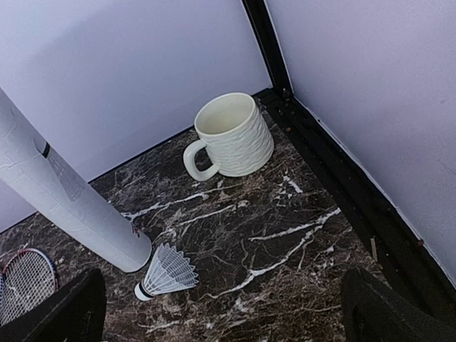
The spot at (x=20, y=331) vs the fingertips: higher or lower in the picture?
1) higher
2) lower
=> 2) lower
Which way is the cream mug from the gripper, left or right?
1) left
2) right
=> 2) right
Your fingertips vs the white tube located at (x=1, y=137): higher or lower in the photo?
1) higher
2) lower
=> 2) lower
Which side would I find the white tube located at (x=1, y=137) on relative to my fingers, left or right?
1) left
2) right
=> 1) left
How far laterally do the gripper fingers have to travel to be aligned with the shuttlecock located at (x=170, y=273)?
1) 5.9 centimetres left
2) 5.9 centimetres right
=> 1) 5.9 centimetres left
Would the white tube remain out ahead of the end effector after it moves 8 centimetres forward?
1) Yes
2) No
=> 1) Yes
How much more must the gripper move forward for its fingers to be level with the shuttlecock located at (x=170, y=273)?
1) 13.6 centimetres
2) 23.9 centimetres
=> 1) 13.6 centimetres
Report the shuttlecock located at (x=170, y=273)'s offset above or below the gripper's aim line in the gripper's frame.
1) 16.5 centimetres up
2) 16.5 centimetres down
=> 2) 16.5 centimetres down
